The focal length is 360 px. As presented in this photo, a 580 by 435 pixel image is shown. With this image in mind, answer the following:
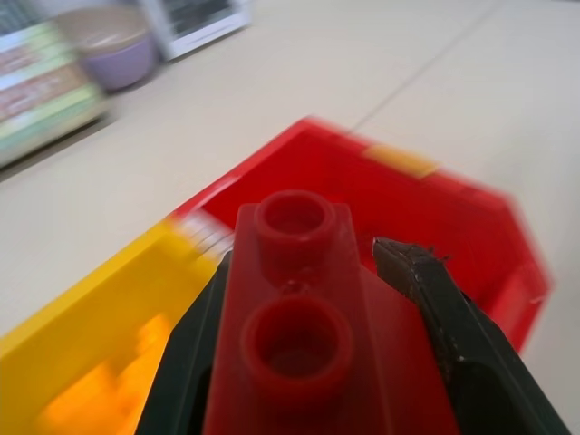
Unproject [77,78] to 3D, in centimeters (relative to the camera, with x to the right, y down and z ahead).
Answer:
(-23.8, -15.8, 39.8)

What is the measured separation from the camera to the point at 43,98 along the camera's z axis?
1.248 feet

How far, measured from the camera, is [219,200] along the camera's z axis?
21.5cm

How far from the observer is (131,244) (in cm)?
19.1

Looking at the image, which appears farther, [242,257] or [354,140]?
[354,140]

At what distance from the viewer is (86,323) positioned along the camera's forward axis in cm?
18.3

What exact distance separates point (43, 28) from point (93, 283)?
35.8 centimetres

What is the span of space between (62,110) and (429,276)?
1.449 ft

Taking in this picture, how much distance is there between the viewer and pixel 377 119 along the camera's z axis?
0.38 meters

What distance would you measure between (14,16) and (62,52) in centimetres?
5.1

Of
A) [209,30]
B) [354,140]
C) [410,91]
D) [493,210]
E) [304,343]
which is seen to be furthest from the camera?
[209,30]

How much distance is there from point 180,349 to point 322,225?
34 millimetres

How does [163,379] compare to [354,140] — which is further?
[354,140]

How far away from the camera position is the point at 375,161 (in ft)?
0.73

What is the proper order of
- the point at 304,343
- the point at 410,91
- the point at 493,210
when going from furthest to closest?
the point at 410,91
the point at 493,210
the point at 304,343

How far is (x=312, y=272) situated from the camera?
6.5 centimetres

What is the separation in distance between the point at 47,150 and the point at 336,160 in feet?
1.12

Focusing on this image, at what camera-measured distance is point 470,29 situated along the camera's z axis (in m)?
0.50

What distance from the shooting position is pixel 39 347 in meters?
0.17

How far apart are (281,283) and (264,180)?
0.579 ft

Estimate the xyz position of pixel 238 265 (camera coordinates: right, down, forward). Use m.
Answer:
(-0.010, 0.009, 0.069)

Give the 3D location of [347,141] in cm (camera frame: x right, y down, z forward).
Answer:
(3.7, -5.0, 23.3)

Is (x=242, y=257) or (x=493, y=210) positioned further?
(x=493, y=210)
